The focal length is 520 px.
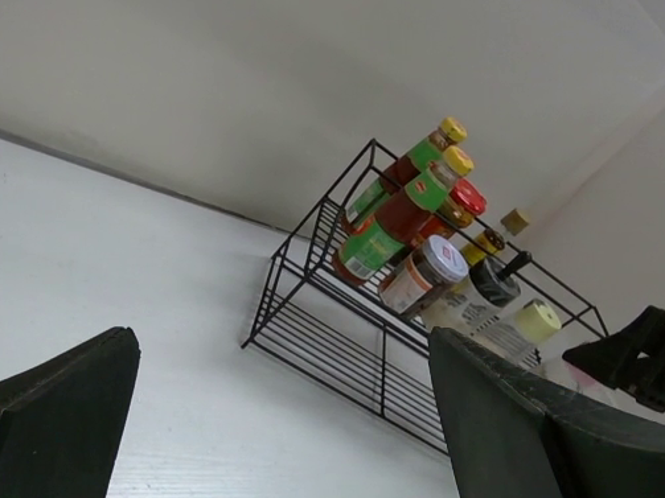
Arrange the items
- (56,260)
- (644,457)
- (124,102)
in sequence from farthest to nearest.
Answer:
(124,102) → (56,260) → (644,457)

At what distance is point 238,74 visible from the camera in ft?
2.20

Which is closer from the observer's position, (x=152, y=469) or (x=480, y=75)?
(x=152, y=469)

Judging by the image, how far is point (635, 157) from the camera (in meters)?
0.94

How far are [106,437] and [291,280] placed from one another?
66.9 centimetres

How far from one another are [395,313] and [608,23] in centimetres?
52.9

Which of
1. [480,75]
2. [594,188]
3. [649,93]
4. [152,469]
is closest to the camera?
[152,469]

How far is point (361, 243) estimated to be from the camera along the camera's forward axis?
57.9 centimetres

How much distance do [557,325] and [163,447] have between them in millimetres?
471

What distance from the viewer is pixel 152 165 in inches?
28.81

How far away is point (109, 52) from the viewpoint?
604 millimetres

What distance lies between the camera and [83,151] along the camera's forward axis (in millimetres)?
684

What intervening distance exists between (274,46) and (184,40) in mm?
110

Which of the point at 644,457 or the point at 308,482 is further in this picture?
the point at 308,482

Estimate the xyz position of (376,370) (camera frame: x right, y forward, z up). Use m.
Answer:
(0.064, 0.769, -0.182)

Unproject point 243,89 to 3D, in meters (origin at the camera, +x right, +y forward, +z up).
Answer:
(-0.117, 0.687, 0.210)

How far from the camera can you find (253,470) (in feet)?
1.73

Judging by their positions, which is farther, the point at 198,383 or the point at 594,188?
the point at 594,188

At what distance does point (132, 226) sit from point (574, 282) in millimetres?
773

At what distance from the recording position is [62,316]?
0.51 m

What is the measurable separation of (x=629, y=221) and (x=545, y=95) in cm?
27.5

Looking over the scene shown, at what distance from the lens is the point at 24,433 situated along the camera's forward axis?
8.1 centimetres

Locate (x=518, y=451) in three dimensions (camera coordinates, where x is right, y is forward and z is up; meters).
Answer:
(0.033, 0.091, -0.036)
